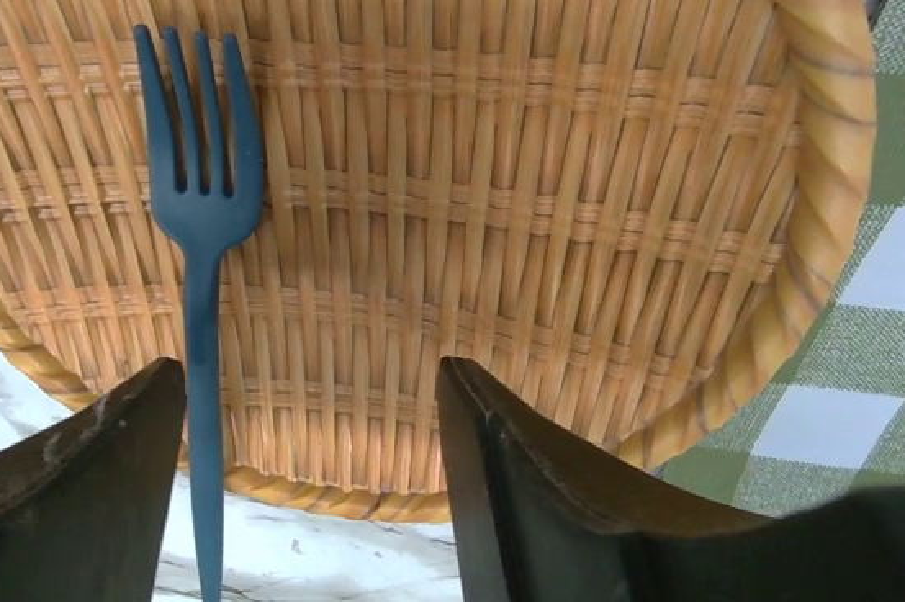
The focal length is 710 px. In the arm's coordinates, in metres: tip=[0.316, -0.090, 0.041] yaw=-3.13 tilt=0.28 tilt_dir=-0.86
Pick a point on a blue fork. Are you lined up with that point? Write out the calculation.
Blue fork: at (205, 193)
Spot straight below the gripper: (329, 321)
Error right in the picture ≈ -0.024 m
Error up in the picture ≈ 0.034 m
Picture right, in the arm's axes = (cos(yaw), sin(yaw)) = (cos(-3.13), sin(-3.13)) = (-1.000, -0.012)
Picture up, in the arm's axes = (-sin(yaw), cos(yaw)) = (0.012, -1.000)
Move = error right × picture right + error up × picture up = -0.024 × (-1.000, -0.012) + 0.034 × (0.012, -1.000) = (0.024, -0.034) m
Target = tip + move = (0.316, -0.090) + (0.024, -0.034) = (0.340, -0.124) m
Length of the move = √(0.024² + (-0.034)²) = 0.042 m
Lined up (within 0.02 m)? 0.042 ≥ 0.02, so no
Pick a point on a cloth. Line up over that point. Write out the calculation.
Cloth: at (899, 404)
Spot straight below the gripper: (329, 321)
Error right in the picture ≈ 0.128 m
Error up in the picture ≈ -0.009 m
Picture right, in the arm's axes = (cos(yaw), sin(yaw)) = (cos(-3.13), sin(-3.13)) = (-1.000, -0.012)
Picture up, in the arm's axes = (-sin(yaw), cos(yaw)) = (0.012, -1.000)
Move = error right × picture right + error up × picture up = 0.128 × (-1.000, -0.012) + (-0.009) × (0.012, -1.000) = (-0.128, 0.007) m
Target = tip + move = (0.316, -0.090) + (-0.128, 0.007) = (0.188, -0.083) m
Length of the move = √((-0.128)² + 0.007²) = 0.128 m
Lined up to begin with (within 0.02 m)? 0.128 ≥ 0.02, so no
